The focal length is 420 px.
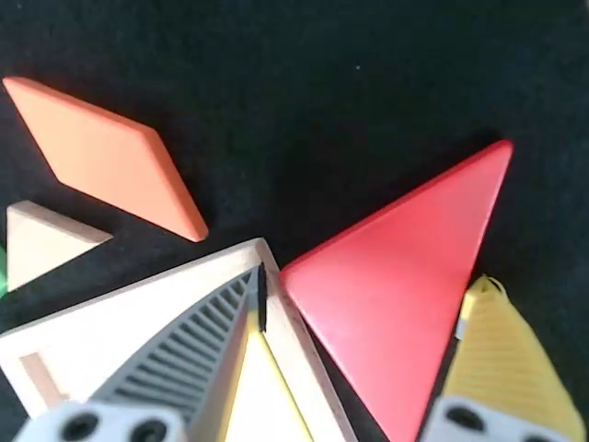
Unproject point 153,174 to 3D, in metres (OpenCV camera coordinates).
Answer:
(-0.038, -0.012, 0.122)

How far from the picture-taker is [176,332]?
3.77 inches

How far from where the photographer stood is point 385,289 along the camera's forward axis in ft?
0.369

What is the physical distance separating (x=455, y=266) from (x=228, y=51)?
0.082m

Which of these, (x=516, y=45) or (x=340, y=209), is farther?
(x=340, y=209)

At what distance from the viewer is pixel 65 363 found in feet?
0.539

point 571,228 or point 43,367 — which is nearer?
point 571,228

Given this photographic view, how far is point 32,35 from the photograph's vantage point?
128mm

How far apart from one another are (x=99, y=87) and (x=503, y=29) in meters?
0.110

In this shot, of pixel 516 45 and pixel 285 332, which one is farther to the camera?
pixel 285 332

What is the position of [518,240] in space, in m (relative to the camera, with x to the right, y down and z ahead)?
(0.060, 0.006, 0.107)

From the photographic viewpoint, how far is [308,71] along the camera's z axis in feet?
0.359

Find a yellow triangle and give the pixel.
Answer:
[262, 401]

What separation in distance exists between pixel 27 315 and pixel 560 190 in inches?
7.26

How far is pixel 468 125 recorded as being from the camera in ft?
0.337

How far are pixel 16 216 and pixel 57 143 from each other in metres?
0.034

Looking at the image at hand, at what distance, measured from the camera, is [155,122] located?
12.5 centimetres

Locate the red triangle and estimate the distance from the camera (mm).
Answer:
(405, 267), 109 mm

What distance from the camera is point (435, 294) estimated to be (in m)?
0.110
